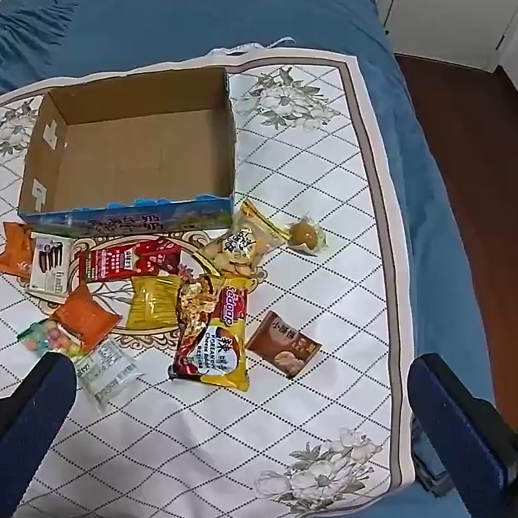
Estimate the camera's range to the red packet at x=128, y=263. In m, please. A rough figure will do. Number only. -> 0.52
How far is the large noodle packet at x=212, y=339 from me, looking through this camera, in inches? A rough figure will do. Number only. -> 19
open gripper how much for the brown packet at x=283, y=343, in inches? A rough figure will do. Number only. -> 2
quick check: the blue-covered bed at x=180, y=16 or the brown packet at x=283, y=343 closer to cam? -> brown packet
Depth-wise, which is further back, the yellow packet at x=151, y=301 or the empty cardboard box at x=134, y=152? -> empty cardboard box
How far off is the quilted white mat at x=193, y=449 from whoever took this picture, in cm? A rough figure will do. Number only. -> 42
